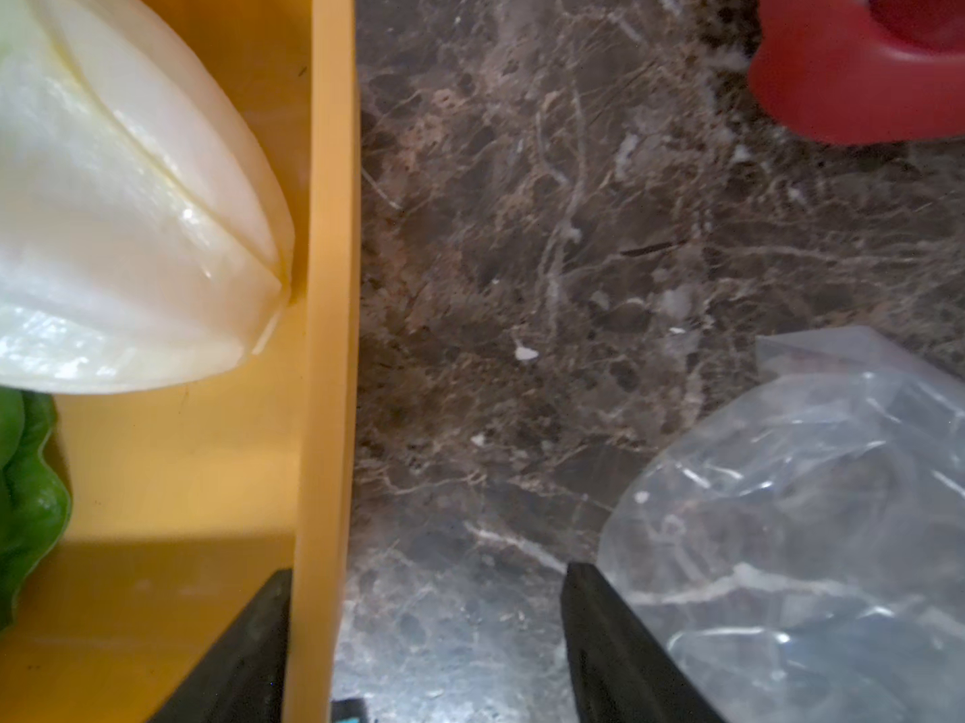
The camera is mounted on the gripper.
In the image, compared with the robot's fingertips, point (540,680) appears lower.
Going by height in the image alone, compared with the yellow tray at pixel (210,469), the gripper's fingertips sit lower.
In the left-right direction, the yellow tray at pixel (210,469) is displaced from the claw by 8 cm to the left.
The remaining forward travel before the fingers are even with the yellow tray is 5 cm.
